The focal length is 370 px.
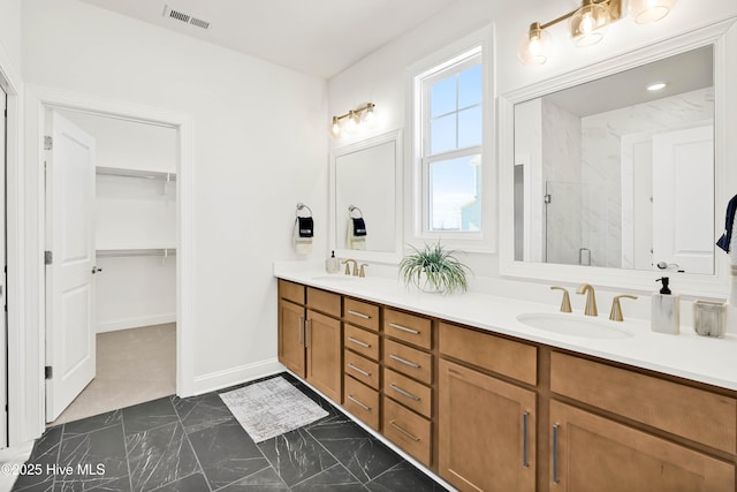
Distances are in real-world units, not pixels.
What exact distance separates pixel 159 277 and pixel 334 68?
3.41 meters

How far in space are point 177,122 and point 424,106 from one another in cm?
176

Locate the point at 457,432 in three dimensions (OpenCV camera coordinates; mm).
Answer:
(393, 821, 1639)

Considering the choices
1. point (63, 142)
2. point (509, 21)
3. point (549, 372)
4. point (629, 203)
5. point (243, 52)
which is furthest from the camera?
point (243, 52)

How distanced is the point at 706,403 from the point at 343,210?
2.65 meters

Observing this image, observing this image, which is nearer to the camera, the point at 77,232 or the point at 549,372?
the point at 549,372

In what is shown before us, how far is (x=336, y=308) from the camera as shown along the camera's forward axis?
239cm

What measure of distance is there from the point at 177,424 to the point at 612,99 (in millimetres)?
2987

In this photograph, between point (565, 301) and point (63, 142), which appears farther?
point (63, 142)

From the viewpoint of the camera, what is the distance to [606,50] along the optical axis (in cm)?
167

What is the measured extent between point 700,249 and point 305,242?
254 centimetres

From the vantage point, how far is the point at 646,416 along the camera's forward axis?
1099 millimetres

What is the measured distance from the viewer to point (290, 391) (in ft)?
9.29

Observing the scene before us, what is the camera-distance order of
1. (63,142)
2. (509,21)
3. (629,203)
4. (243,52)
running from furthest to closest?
(243,52)
(63,142)
(509,21)
(629,203)

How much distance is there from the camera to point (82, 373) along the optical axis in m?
2.74

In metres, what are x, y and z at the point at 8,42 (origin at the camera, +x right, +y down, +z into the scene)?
(-1.82, -1.03, 1.88)

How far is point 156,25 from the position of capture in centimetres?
257

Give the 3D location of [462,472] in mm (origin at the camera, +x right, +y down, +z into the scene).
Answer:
(409, 989, 1623)

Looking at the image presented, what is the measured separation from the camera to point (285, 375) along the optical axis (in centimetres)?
315

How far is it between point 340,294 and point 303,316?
570 millimetres

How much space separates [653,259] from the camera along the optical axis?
1554mm

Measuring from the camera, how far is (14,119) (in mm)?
2039
